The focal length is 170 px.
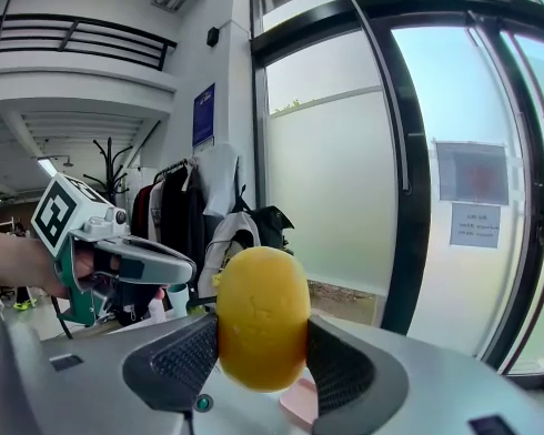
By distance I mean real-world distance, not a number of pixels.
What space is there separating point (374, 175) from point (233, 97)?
3.481ft

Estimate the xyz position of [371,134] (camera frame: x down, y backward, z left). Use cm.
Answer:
(-49.0, -86.4, -57.4)

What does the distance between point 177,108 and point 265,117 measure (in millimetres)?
1052

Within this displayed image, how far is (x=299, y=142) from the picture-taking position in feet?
3.743

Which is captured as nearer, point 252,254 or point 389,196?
point 252,254

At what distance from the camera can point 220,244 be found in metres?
0.744

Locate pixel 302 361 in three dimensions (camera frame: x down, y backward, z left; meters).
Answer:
(0.085, -0.079, -0.019)

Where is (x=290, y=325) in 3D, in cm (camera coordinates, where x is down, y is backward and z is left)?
(5.9, -8.0, -1.1)

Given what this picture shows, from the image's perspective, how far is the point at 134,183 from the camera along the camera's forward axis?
1.374 meters

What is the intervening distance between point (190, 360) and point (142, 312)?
1.329 m

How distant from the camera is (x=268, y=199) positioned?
128.6 centimetres

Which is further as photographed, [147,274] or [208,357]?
[147,274]

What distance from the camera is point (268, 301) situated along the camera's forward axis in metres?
0.082

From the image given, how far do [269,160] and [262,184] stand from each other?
0.684ft

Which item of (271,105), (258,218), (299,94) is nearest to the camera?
(258,218)

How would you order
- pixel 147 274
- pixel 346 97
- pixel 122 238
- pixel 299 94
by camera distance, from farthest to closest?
pixel 299 94, pixel 346 97, pixel 122 238, pixel 147 274

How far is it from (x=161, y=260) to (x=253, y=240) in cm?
57.2

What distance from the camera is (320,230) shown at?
1.079 m

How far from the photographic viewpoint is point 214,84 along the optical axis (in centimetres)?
109.6

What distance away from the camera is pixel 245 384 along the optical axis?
0.241 ft

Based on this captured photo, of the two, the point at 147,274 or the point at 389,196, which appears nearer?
the point at 147,274

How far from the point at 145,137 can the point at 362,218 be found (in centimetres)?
302.4

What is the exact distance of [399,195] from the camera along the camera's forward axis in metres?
0.725
